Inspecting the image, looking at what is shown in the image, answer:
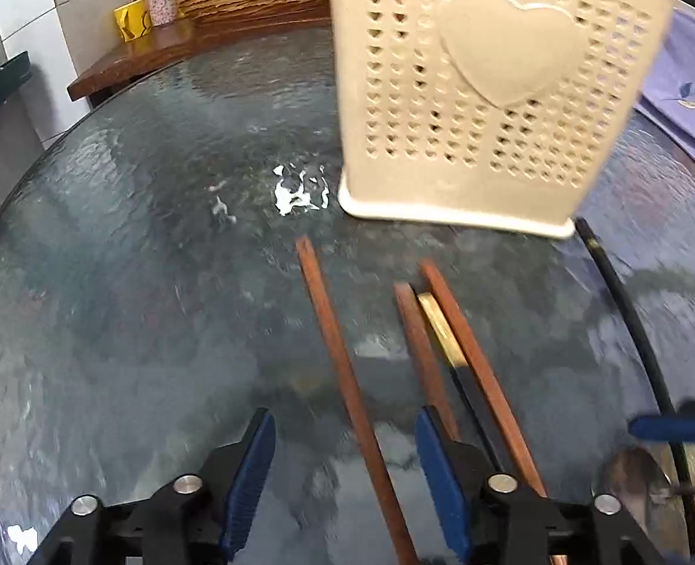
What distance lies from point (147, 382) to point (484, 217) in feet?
0.585

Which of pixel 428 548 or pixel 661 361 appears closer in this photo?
pixel 428 548

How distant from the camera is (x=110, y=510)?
0.063 metres

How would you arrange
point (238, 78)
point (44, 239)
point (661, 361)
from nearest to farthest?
1. point (661, 361)
2. point (44, 239)
3. point (238, 78)

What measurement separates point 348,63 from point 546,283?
13.4 centimetres

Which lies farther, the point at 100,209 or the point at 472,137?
the point at 100,209

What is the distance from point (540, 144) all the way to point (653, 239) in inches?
5.40

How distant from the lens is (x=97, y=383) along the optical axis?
0.133 m

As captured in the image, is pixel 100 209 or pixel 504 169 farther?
pixel 100 209

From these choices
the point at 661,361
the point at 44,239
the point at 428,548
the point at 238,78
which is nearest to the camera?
the point at 428,548

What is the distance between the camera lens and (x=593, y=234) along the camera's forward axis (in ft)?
0.567

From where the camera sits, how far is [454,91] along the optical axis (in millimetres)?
127

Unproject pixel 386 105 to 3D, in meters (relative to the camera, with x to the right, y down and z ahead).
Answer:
(0.016, -0.072, 0.137)

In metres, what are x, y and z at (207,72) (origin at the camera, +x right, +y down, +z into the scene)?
(-0.162, -0.251, 0.360)

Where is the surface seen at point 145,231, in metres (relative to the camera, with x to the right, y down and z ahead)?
(-0.117, -0.032, 0.191)

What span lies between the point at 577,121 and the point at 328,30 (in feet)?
1.543

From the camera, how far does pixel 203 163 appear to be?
0.752ft

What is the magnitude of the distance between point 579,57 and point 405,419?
0.156 metres

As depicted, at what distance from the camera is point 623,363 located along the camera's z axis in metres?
0.134

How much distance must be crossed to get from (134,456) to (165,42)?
2.369ft

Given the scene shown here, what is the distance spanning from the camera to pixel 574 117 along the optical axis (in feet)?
0.406

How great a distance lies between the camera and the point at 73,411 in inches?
4.87

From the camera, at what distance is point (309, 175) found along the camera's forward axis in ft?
0.700
